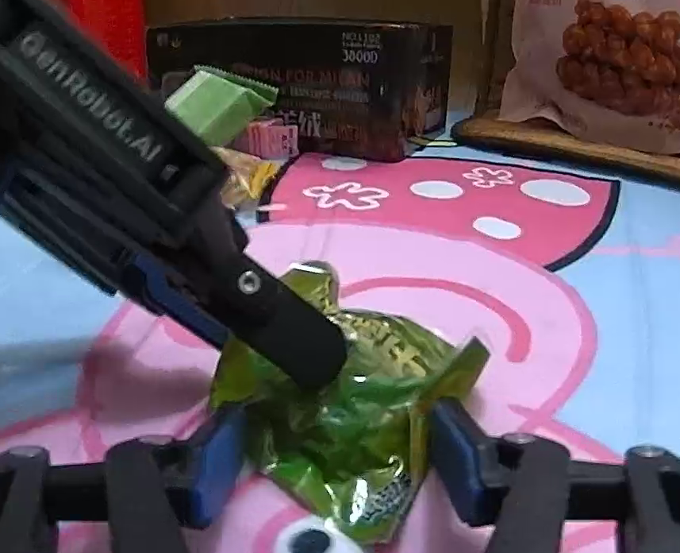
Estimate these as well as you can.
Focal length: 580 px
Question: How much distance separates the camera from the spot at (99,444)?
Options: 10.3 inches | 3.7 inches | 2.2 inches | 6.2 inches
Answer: 6.2 inches

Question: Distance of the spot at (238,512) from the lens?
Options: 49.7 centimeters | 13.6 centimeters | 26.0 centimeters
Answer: 13.6 centimeters

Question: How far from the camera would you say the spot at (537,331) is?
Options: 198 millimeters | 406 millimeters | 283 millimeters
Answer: 198 millimeters

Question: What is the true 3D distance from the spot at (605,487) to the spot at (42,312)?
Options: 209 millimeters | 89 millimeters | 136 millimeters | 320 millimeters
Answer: 209 millimeters

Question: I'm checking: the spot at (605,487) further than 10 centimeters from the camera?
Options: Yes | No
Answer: No

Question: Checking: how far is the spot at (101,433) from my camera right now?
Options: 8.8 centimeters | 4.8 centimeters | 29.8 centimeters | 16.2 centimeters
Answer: 16.2 centimeters

